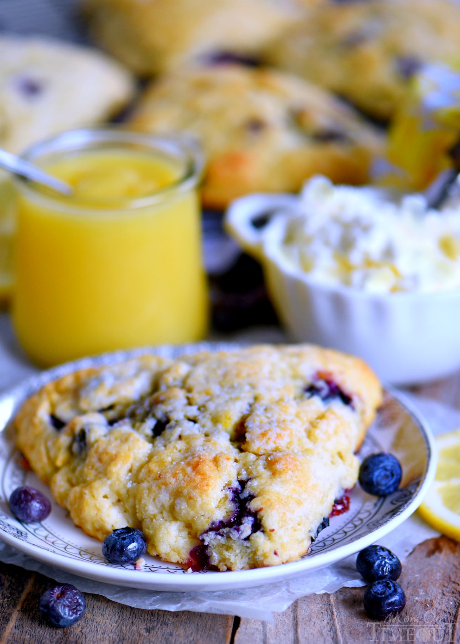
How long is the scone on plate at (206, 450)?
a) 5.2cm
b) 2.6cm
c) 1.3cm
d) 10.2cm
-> d)
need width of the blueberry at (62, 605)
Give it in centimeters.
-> 1.3cm
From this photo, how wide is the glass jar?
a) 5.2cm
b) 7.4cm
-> b)
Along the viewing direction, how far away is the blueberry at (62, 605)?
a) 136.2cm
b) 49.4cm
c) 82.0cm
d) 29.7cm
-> d)
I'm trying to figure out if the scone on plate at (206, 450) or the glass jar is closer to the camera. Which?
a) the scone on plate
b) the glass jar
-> a)
